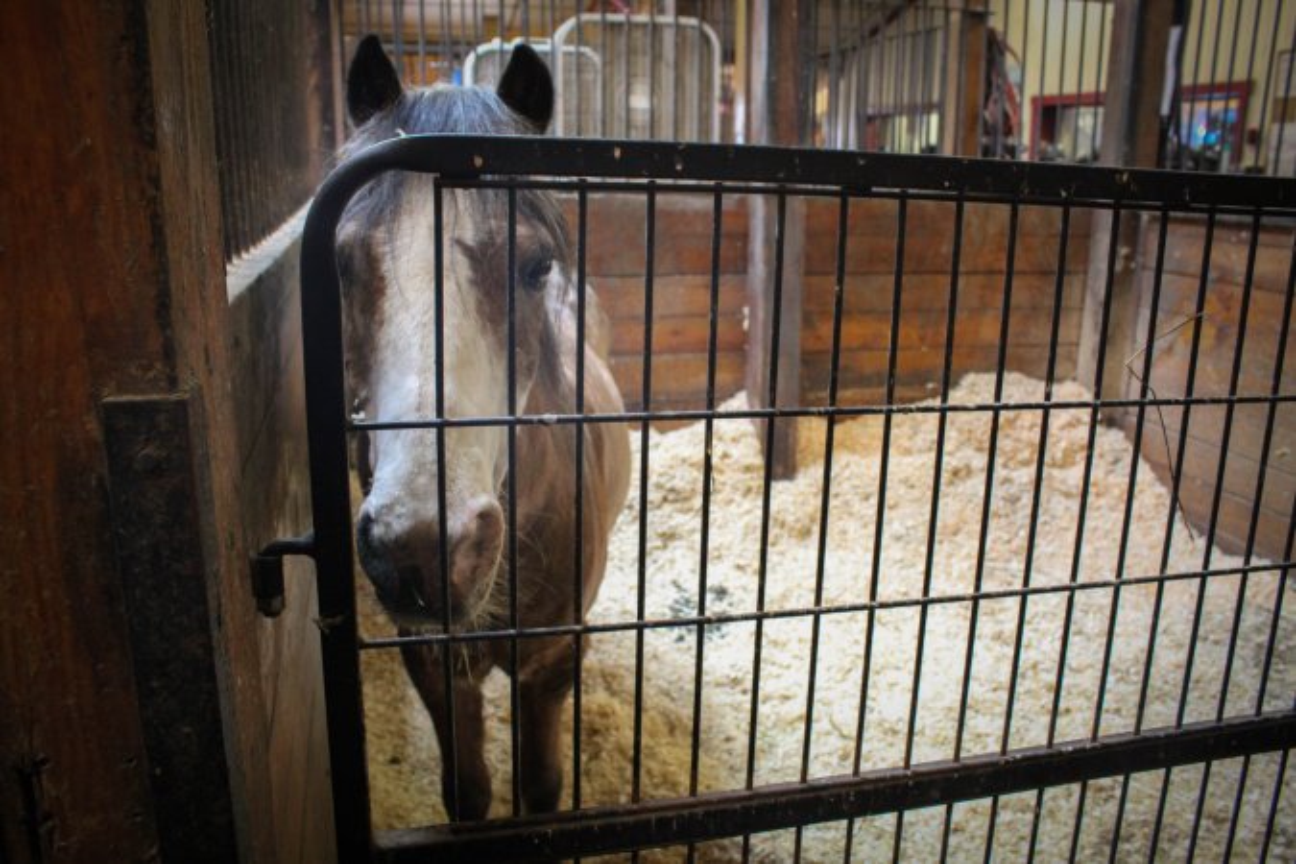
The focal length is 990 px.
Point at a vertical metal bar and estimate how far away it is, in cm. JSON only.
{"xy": [1032, 523], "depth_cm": 96.4}
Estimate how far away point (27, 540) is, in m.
0.662
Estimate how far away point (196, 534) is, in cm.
68.3
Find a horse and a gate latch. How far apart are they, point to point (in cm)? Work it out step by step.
Horse: at (482, 394), depth ≈ 100.4 cm
Gate latch: at (275, 571), depth ≈ 82.6 cm
Offset across the image ≈ 21.1 cm
Depth offset = 100.4 - 82.6 = 17.8 cm
Straight-line distance = √(offset across the image² + depth offset²) = √(21.1² + 17.8²) = 27.6 cm
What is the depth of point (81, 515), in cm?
66.9
